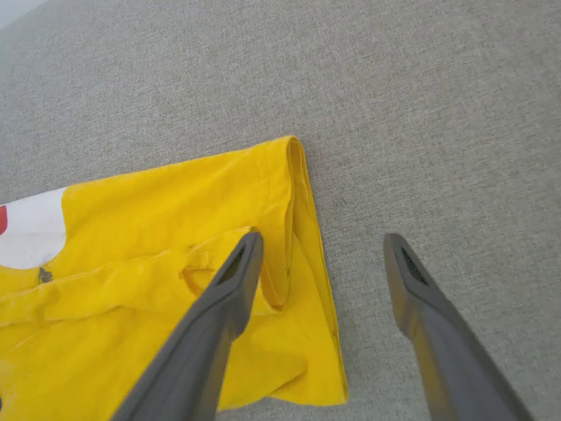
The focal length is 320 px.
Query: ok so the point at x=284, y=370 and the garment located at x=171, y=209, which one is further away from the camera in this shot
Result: the garment located at x=171, y=209
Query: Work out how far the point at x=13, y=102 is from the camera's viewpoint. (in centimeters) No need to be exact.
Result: 28 cm
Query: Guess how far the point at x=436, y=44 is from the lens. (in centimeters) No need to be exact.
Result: 16 cm
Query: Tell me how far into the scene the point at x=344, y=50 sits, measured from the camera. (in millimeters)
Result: 175 mm
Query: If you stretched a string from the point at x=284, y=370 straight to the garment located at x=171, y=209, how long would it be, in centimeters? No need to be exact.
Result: 10 cm
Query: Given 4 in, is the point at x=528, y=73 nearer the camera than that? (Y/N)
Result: N
